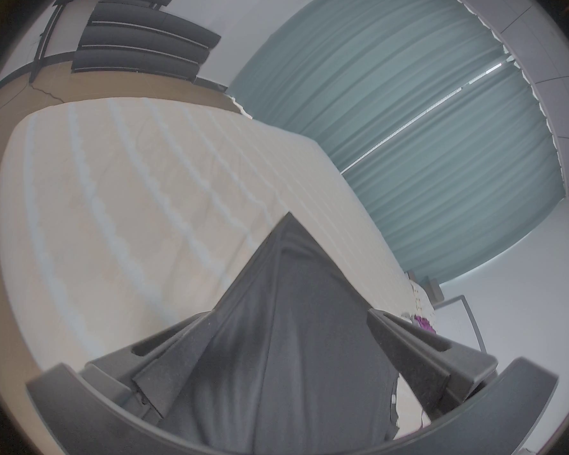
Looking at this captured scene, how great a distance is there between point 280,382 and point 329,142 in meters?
1.68

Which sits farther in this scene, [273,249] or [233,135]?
[233,135]

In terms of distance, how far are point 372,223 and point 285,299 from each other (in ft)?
3.54

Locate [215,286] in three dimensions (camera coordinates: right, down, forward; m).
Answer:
(-0.081, 0.068, 0.181)

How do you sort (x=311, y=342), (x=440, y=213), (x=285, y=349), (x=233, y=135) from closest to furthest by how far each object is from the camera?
(x=285, y=349) < (x=311, y=342) < (x=233, y=135) < (x=440, y=213)

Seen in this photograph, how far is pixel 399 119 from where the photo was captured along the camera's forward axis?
1079 mm

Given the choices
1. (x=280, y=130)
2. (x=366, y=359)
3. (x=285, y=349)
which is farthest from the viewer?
(x=280, y=130)

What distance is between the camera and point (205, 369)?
0.393 ft

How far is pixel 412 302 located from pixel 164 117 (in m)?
1.58

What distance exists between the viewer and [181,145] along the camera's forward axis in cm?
24.8

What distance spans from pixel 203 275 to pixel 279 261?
123 millimetres

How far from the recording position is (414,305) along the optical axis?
97.4 cm

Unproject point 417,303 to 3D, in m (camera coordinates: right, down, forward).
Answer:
(1.137, 0.644, 1.080)

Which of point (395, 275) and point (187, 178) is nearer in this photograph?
point (187, 178)

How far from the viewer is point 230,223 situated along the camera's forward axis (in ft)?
0.80

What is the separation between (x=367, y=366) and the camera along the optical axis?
0.922 ft

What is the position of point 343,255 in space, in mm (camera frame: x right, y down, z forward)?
(173, 83, 464)

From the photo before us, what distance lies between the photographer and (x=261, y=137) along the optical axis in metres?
0.50

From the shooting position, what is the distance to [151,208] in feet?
0.56

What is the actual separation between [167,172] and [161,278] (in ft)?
0.50

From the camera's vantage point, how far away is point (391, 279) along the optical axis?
2.527 feet

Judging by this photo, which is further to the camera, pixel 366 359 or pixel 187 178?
pixel 366 359

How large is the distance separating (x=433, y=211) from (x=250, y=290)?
70.32 inches
